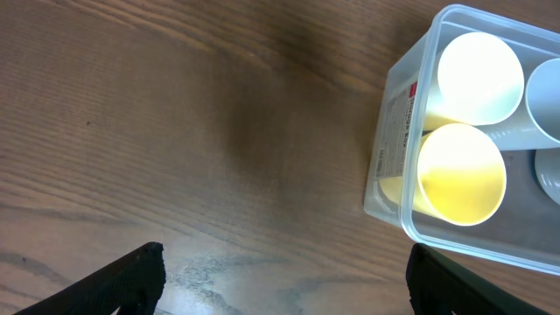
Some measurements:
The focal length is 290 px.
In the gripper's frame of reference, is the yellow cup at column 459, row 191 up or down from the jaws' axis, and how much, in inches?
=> The TCP, moving up or down in the gripper frame to center on the yellow cup at column 459, row 191, needs to go 2.4 inches down.
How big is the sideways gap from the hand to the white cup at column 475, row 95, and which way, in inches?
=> Taken left-right from the claw, the white cup at column 475, row 95 is located 6.1 inches right.
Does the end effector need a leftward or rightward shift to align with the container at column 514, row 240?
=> With the gripper as reference, the container at column 514, row 240 sits to the right.
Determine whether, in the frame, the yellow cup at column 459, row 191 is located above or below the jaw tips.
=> In the frame, the yellow cup at column 459, row 191 is above the jaw tips.
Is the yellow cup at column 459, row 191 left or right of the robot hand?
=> Measured against the claw, the yellow cup at column 459, row 191 lies right.
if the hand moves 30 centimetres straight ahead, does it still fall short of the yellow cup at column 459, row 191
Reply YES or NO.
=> NO
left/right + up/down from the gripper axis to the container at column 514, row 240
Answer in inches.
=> Aligning the claw with the container at column 514, row 240 in the gripper frame takes 10.1 inches right and 5.8 inches down.
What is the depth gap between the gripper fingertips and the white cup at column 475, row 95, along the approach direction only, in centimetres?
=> In the pointing direction, the distance still to close between the jaws and the white cup at column 475, row 95 is 15.5 centimetres.
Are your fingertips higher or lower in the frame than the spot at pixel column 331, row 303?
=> In the frame, the fingertips appear higher than the spot at pixel column 331, row 303.
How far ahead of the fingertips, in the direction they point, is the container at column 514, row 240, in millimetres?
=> The forward offset of the container at column 514, row 240 from the gripper's fingertips along the gripper's axis is 169 millimetres.
